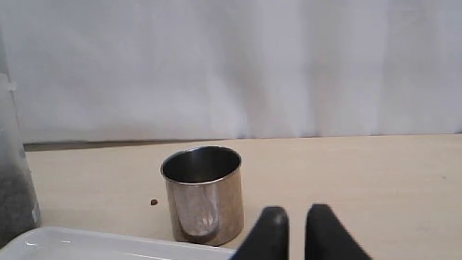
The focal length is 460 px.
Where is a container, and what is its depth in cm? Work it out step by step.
Location: (12, 212)
Edges: (12, 83), (12, 239)
Apparent size = 239 − 83 = 156 px
Actual size ≈ 16.3 cm
Depth = focal length × actual size / apparent size = 460 × 16.3 / 156 = 48.1 cm
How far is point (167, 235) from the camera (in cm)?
50.1
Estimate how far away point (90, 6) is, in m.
0.647
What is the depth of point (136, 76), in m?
0.691
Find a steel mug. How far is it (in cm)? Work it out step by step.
Location: (202, 175)
Edges: (200, 146), (205, 243)
Apparent size = √((205 − 200)² + (243 − 146)²) = 97 px
Actual size ≈ 10.9 cm
Depth = focal length × actual size / apparent size = 460 × 10.9 / 97 = 51.7 cm
